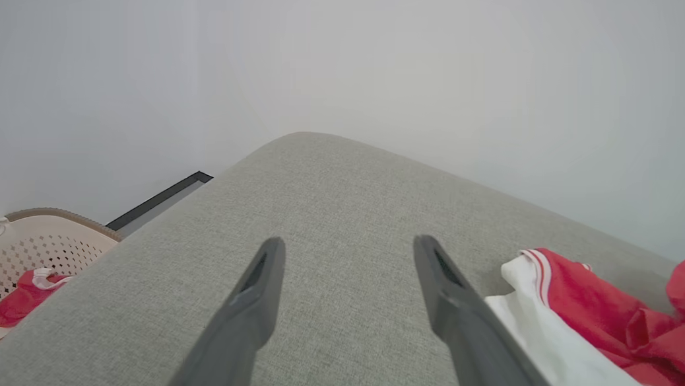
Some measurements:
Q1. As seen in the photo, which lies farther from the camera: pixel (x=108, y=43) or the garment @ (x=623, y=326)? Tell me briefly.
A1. Of pixel (x=108, y=43) and the garment @ (x=623, y=326), the more distant from the viewpoint is pixel (x=108, y=43).

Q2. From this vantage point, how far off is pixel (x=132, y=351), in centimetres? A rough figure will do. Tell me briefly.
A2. The estimated depth of pixel (x=132, y=351) from the camera is 20 cm.

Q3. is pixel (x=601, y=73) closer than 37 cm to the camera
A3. no

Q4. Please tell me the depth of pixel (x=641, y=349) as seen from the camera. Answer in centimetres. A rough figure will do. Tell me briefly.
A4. Pixel (x=641, y=349) appears at a camera distance of 21 cm.

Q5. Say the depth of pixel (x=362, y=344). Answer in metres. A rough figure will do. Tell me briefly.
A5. The camera is separated from pixel (x=362, y=344) by 0.22 m.

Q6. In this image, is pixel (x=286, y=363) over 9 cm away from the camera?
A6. yes

